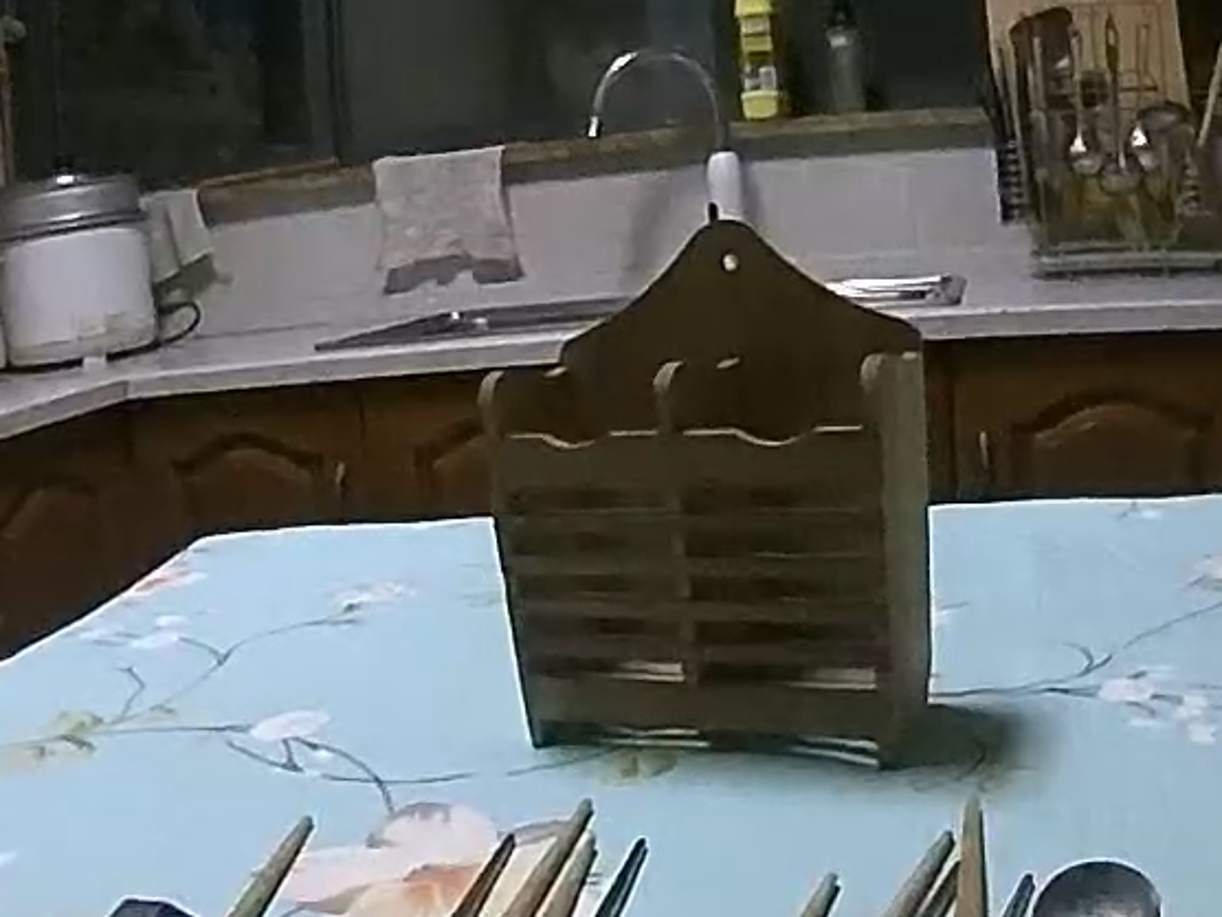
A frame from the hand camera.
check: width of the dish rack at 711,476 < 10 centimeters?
Nope.
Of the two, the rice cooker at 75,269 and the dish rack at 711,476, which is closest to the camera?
The dish rack.
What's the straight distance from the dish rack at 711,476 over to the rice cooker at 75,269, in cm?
~181.2 centimeters.
